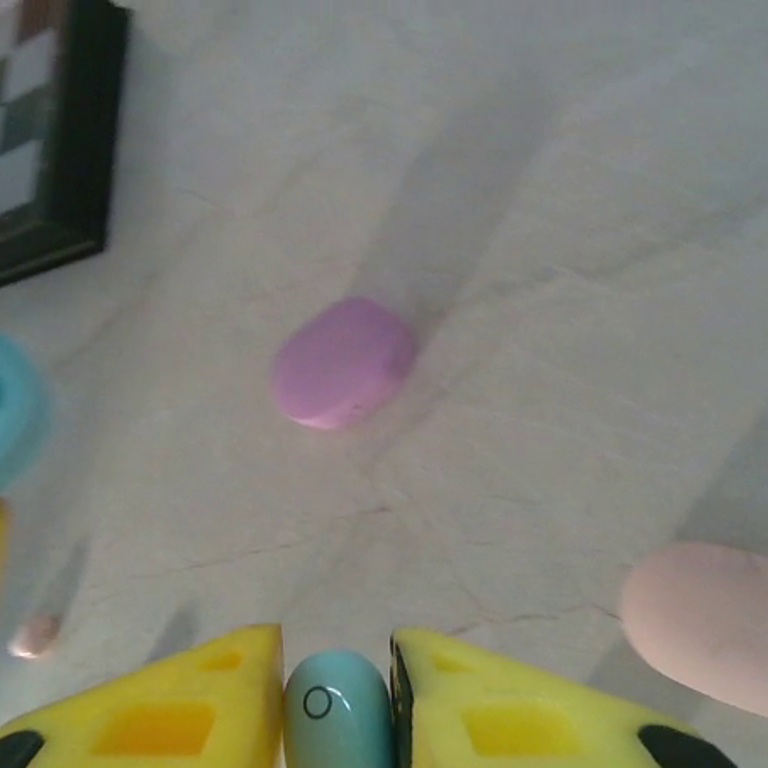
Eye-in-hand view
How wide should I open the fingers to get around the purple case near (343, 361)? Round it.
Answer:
6 cm
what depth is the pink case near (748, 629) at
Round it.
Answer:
18 cm
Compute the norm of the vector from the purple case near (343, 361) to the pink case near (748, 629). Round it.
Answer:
16 cm
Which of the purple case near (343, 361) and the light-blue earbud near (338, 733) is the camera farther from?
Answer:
the purple case
